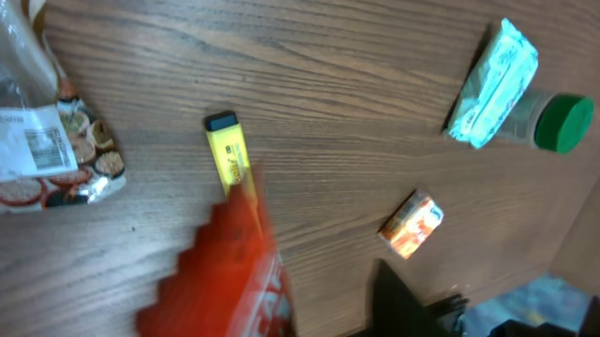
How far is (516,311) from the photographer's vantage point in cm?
89.1

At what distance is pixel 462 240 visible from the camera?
0.495 m

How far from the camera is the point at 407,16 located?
274 mm

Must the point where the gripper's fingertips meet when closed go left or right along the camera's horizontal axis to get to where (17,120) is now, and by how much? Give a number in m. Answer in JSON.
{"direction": "left", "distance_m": 0.138}

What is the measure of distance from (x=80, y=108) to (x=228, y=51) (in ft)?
0.322

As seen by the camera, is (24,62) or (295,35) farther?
(295,35)

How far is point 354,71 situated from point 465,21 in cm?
14.5

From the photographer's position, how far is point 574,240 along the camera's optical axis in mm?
753

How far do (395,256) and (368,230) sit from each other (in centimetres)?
8.2

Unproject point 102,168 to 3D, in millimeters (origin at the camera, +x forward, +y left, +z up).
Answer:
(184, 121, 0)

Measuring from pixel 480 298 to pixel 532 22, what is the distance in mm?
531

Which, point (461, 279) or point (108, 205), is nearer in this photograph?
point (108, 205)

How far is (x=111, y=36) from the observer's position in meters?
0.178

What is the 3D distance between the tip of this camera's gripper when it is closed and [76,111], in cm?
15.6

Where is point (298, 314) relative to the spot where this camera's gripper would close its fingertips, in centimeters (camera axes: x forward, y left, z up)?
(26.7, 0.2, -14.0)

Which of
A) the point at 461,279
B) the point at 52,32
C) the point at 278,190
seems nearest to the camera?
the point at 52,32

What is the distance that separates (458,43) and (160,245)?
349mm

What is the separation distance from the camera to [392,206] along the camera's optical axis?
0.372 meters

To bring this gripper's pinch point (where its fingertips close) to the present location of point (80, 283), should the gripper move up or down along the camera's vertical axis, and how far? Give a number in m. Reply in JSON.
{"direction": "down", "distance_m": 0.052}

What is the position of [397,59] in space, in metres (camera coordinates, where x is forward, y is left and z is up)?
(0.287, -0.091, 0.104)

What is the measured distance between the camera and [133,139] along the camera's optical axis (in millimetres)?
205

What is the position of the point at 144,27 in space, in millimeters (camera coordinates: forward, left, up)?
(185, 95, 87)

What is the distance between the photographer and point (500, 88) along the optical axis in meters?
0.341

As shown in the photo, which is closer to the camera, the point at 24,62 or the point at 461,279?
the point at 24,62

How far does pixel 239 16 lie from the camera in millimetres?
208

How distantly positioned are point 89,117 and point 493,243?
639 millimetres

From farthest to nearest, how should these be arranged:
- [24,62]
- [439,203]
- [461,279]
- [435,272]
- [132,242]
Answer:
1. [461,279]
2. [435,272]
3. [439,203]
4. [132,242]
5. [24,62]
